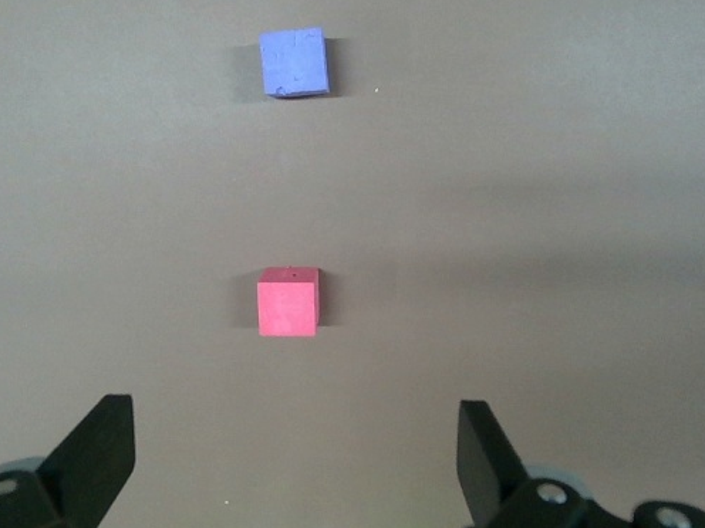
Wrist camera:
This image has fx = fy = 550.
[request] how far do the fingers have to go forward to get to the red-pink cube at <287, 288>
Options: 80.6 centimetres | 40.8 centimetres
[reply] 40.8 centimetres
[request] How far does the arm still need to advance before the fingertips are even with the purple cube at <293, 54>?
Options: 73.7 centimetres | 10.6 centimetres | 20.2 centimetres | 38.6 centimetres
[reply] 38.6 centimetres
[request] Quick one: in the hand's frame, is the purple cube at <293, 54> up or down from the tool line, and how far?
Options: 19.2 centimetres down | 19.2 centimetres up
[reply] 19.2 centimetres up
[request] do i go right to grab the red-pink cube at <287, 288>?
Options: Yes | No
[reply] No
[request] Would the gripper have to move left or right to meet the purple cube at <293, 54>?
Options: right | left
[reply] left
